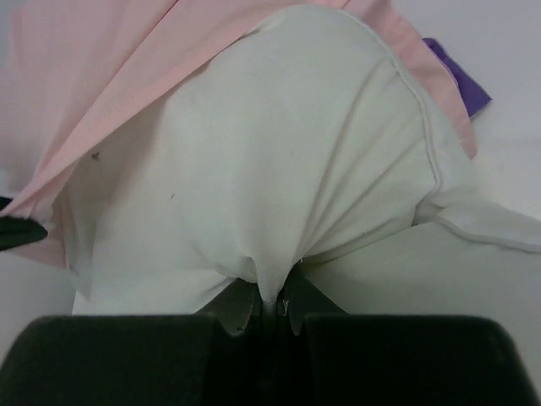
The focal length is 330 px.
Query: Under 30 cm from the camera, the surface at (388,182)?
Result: Yes.
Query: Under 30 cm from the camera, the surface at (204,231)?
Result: Yes.
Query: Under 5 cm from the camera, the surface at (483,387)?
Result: Yes.
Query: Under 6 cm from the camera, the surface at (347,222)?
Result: No.
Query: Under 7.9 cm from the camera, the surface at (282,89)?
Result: No.
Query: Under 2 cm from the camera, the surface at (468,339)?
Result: No.
